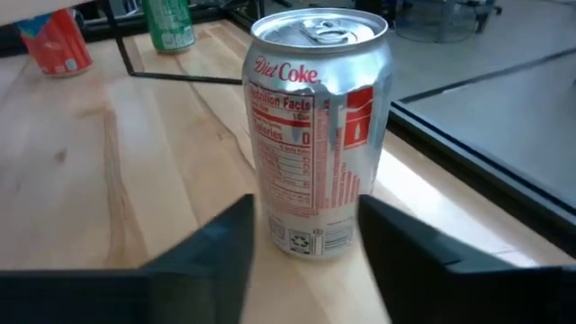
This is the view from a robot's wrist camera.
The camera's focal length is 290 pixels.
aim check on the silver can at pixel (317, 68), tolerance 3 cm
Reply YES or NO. NO
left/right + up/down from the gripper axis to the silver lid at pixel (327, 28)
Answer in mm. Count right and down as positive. (6, -64)
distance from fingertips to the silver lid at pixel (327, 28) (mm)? 71
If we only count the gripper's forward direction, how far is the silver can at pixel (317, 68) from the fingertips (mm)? 12
